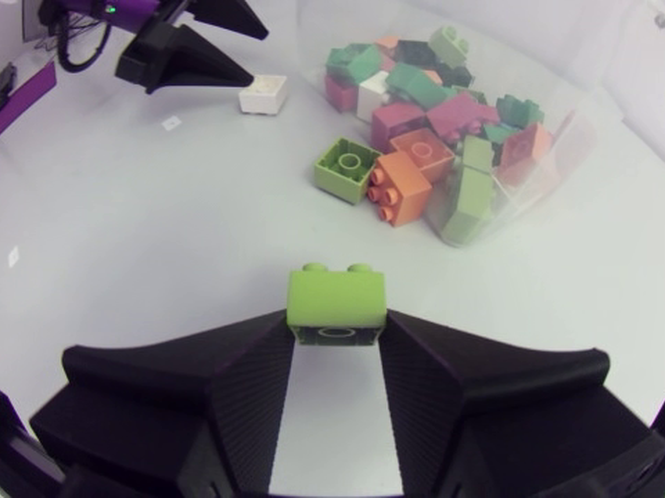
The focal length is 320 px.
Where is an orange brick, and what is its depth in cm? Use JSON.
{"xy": [401, 187], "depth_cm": 17.0}
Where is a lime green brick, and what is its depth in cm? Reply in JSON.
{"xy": [450, 47], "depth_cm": 12.0}
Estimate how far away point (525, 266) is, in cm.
17.8
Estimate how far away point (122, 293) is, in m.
0.158
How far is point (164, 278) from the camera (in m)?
0.166
